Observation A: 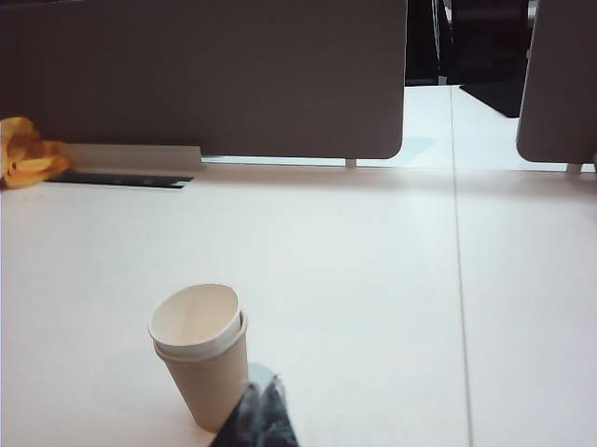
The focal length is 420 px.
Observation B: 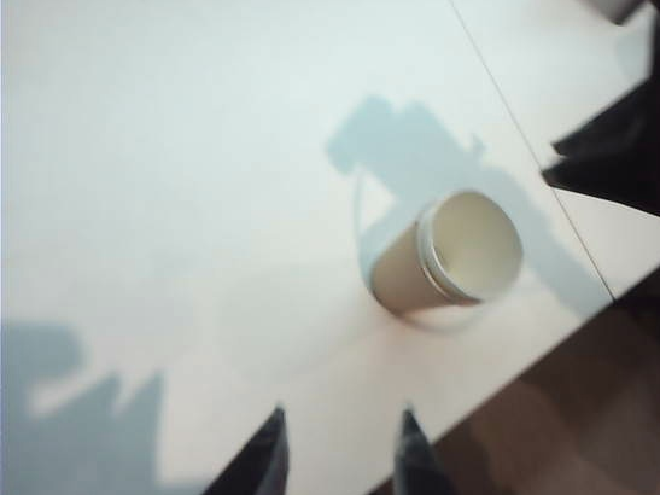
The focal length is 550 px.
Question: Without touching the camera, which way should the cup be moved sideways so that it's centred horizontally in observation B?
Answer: Left.

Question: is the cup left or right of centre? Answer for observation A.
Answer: Left.

